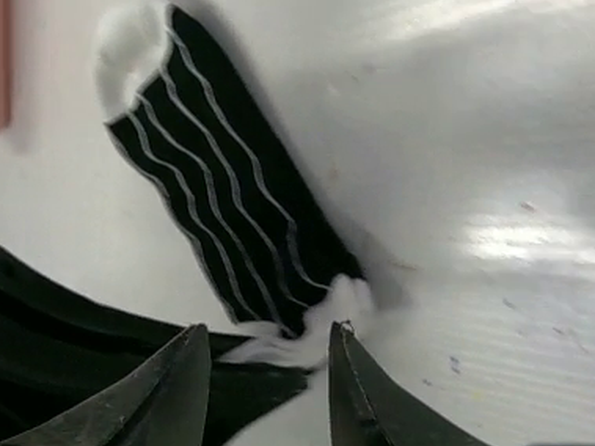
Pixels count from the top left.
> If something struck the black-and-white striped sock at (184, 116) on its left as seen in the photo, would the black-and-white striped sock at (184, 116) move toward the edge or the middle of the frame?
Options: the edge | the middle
the middle
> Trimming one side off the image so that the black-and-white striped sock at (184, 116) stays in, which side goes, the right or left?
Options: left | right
right
